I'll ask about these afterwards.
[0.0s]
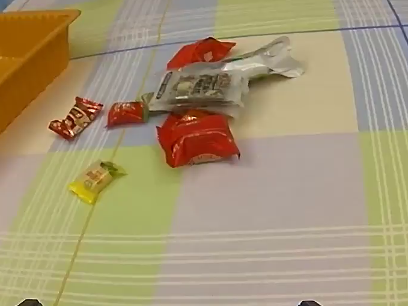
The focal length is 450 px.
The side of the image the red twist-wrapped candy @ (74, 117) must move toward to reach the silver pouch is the right.
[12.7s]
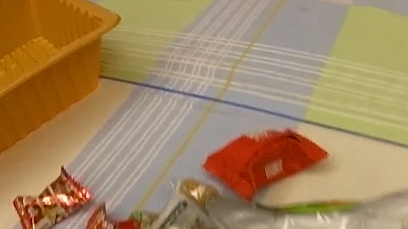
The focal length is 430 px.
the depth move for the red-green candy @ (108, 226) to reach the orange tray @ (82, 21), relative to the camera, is farther
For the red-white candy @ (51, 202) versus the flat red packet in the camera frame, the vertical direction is down.
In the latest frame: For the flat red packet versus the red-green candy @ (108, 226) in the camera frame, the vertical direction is up.
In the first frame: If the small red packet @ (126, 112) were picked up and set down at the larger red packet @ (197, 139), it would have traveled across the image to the right.
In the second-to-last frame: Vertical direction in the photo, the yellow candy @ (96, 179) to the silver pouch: up.
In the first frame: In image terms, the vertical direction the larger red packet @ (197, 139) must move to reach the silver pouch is up.
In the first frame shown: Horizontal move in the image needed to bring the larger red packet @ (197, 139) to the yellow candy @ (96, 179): left.
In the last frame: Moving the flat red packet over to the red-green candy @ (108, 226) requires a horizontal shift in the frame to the left.
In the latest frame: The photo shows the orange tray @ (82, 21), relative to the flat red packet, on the left.
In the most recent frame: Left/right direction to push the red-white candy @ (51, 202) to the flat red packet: right.
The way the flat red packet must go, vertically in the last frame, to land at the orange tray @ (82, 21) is up.
